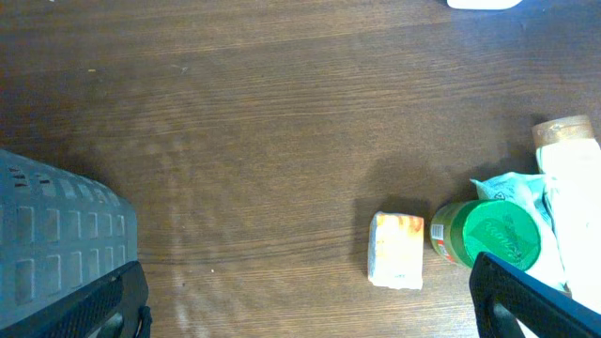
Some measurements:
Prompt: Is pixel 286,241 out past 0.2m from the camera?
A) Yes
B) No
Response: A

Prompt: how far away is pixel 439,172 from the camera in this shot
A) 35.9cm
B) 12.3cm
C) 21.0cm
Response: A

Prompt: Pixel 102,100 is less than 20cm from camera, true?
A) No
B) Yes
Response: A

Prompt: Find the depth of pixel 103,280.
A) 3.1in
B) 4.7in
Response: A

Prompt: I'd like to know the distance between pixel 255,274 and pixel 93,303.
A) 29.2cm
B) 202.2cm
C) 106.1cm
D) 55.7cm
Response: A

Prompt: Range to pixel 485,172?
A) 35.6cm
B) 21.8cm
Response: A

